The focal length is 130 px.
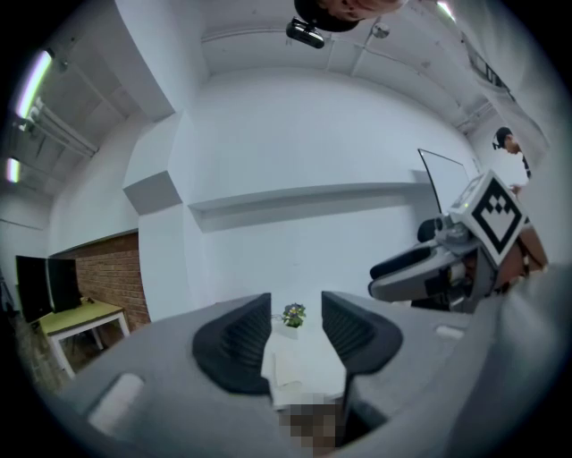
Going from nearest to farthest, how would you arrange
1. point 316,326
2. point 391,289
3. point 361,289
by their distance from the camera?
point 391,289
point 316,326
point 361,289

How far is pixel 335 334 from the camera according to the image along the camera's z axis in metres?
0.07

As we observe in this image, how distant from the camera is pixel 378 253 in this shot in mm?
846

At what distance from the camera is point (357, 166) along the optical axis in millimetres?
739

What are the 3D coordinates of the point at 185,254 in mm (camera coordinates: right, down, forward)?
(-539, 133, 595)

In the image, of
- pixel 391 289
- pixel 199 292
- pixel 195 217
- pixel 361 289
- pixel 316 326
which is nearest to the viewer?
pixel 391 289

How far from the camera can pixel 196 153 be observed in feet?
2.24

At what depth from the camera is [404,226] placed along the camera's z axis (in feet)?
2.89

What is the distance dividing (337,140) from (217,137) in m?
0.77

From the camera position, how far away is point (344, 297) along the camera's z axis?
0.08m

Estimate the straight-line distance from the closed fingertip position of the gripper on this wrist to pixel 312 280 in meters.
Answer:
0.76

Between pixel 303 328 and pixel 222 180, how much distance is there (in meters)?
0.86

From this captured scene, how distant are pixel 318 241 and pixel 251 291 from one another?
0.52 metres

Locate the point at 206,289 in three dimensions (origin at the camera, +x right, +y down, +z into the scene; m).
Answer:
(-0.508, 0.369, 0.707)

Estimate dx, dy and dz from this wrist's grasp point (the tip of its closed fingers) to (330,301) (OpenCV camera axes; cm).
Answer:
(1.9, -0.6, -2.9)

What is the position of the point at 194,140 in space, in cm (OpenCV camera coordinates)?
(-63.0, -58.6, 69.3)

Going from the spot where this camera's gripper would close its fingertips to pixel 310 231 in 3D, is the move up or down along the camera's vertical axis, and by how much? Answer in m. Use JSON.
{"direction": "up", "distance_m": 0.039}

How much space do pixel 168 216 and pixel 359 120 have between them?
1.47 metres

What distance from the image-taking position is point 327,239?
832 millimetres

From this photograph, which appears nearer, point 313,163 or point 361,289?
point 313,163

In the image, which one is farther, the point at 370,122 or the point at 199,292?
the point at 370,122

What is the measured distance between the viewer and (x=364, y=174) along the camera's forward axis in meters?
0.73

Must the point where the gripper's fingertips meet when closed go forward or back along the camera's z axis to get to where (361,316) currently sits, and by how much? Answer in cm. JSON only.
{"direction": "back", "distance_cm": 6.0}

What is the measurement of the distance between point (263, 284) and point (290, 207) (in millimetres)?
504

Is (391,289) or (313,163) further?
(313,163)

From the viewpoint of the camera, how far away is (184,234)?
610mm
